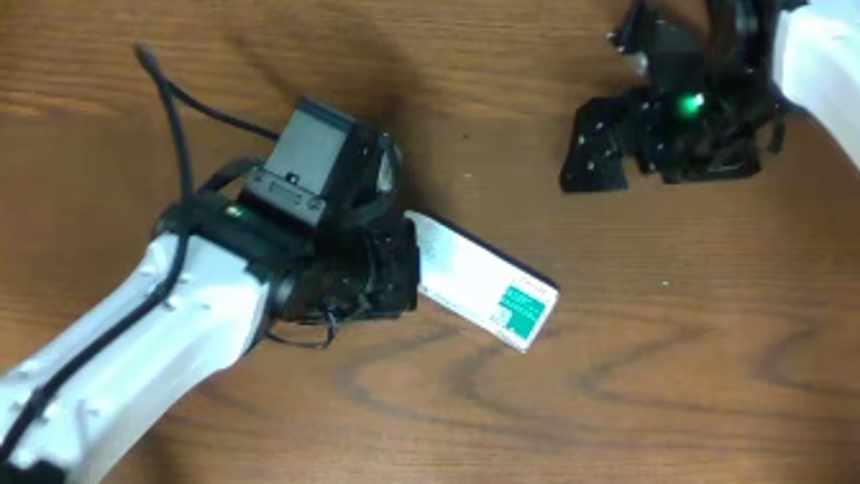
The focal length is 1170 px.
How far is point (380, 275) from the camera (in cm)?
78.0
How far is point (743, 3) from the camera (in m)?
0.69
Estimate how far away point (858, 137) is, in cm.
59.6
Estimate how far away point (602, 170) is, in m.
0.82
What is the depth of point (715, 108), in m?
0.78
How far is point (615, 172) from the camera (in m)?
0.82
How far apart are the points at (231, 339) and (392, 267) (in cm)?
20.2
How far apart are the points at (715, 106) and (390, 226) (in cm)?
23.2
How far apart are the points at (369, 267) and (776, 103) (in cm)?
28.3
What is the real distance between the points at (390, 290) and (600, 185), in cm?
17.0
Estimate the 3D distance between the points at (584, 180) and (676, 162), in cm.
7.5
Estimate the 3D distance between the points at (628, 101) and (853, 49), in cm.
22.5
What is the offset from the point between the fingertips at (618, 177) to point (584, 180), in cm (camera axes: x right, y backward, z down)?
-3.4, 5.6, 0.2
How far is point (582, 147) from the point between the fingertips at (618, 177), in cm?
6.8
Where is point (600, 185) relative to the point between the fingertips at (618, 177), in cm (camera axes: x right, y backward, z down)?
-2.8, 9.0, 0.6
